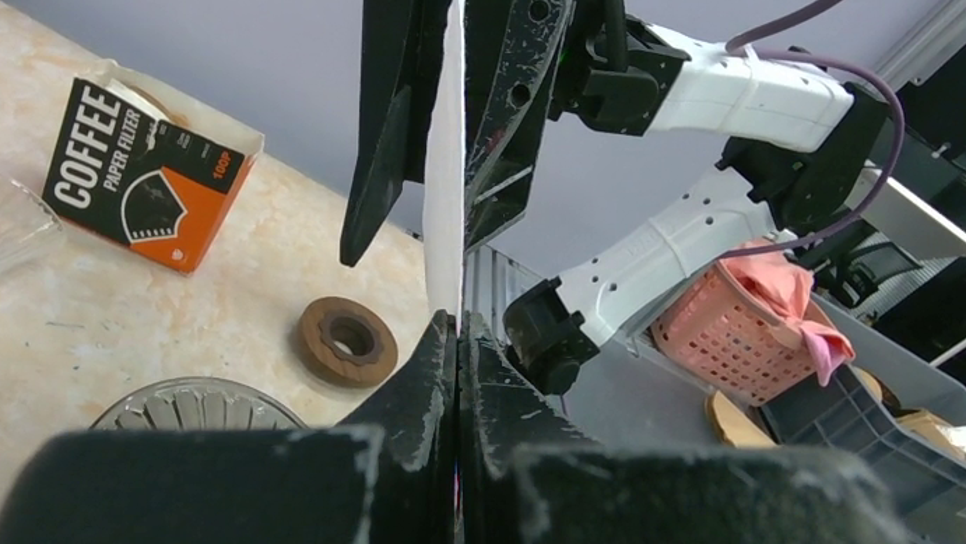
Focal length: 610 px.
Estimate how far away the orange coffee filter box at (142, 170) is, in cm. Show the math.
Real size ~ 13.9 cm
Edges: (110, 240), (178, 93)
Size in pixels = sqrt((178 - 110)**2 + (240 - 93)**2) = 162 px
Depth = focal length * real size / size in pixels = 610 * 13.9 / 162 = 52.3 cm
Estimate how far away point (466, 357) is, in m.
0.112
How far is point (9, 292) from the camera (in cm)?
43.6
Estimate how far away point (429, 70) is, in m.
0.261
